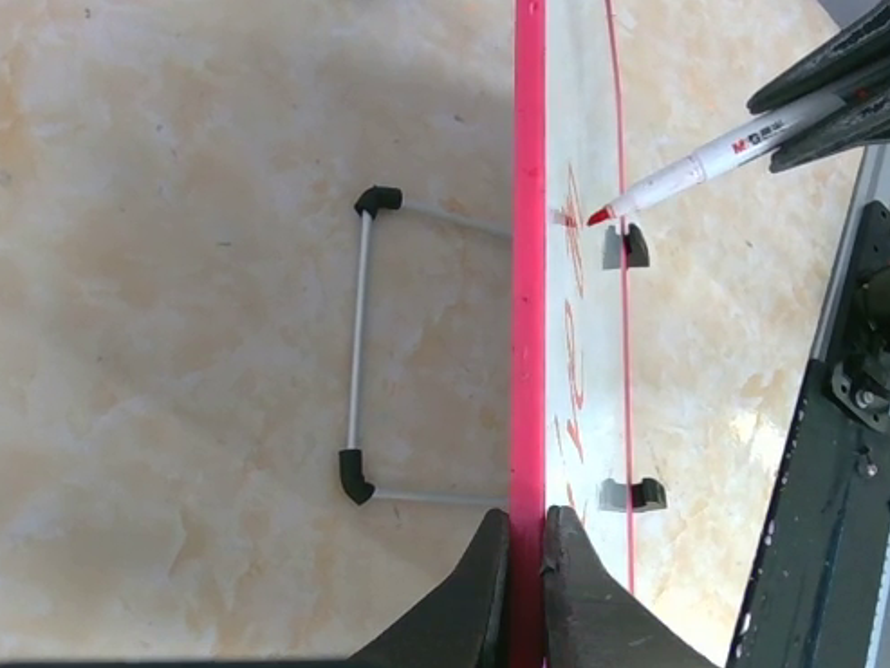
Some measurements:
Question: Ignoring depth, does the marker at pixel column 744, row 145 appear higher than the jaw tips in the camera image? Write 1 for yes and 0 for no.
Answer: 1

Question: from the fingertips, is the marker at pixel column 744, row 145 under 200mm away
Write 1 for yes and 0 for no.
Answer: 1

